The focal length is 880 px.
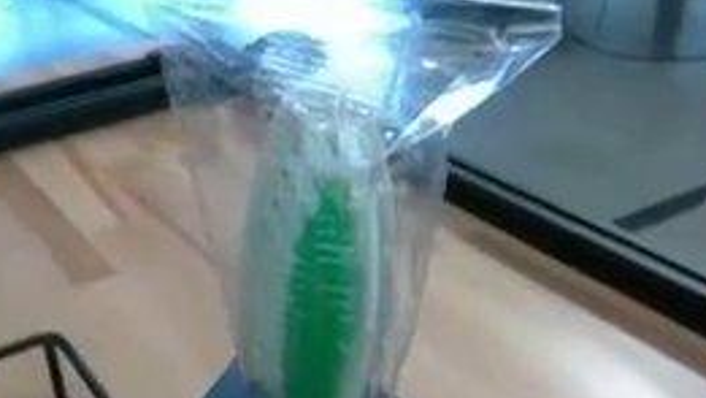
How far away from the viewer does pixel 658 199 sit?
2302mm

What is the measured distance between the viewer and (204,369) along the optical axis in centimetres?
37.4

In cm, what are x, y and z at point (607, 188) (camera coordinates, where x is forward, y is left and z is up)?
(234.3, -62.9, 2.4)

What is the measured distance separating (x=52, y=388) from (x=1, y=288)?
96mm

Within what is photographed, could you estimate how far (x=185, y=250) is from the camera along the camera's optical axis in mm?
466

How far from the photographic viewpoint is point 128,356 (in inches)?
15.02

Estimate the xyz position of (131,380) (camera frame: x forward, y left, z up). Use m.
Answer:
(0.367, 0.096, -0.078)

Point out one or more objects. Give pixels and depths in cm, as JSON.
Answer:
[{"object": "wrapped toothbrush", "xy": [312, 326], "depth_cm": 7.8}]

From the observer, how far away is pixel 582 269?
439mm

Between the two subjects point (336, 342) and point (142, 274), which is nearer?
point (336, 342)

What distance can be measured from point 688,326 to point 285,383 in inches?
13.94

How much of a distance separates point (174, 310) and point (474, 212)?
176 millimetres

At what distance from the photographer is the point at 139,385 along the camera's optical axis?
36.4cm

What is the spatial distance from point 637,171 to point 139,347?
220.0cm

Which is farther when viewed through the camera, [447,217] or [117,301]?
[447,217]

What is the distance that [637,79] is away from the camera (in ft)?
9.991

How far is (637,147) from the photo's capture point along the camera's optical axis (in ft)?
8.408

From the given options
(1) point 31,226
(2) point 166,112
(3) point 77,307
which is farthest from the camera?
(2) point 166,112
